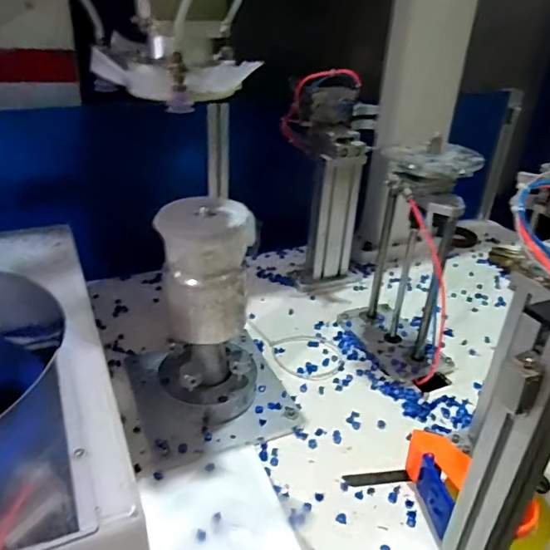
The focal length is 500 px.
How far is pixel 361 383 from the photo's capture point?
0.779 metres

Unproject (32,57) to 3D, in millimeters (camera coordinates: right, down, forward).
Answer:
(-446, -400, 929)

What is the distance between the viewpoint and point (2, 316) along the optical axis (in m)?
1.052

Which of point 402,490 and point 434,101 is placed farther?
point 434,101

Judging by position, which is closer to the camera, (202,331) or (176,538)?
(176,538)

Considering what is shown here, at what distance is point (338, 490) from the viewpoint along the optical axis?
618mm

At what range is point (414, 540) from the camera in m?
0.568

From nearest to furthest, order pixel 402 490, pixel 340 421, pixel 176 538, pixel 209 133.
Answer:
pixel 176 538, pixel 402 490, pixel 340 421, pixel 209 133

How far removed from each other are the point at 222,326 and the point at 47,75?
2.167 ft

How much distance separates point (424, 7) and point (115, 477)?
0.904 m

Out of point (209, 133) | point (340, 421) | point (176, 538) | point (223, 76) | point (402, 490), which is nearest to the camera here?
point (223, 76)

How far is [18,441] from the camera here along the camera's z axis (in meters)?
0.551

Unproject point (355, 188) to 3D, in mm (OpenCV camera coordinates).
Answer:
(150, -162, 941)

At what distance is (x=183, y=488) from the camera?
0.602 metres

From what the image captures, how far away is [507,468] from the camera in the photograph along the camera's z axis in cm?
40.5

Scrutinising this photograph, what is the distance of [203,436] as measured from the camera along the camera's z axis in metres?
0.668

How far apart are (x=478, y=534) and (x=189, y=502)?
1.028 feet

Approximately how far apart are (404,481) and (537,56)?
4.321 feet

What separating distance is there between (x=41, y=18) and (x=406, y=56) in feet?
2.193

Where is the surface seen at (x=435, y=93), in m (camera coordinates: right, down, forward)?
(0.314, -0.355, 0.985)

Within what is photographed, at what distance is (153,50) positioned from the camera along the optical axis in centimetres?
49.4

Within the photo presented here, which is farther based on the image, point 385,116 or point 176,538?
point 385,116

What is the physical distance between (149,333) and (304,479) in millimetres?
388
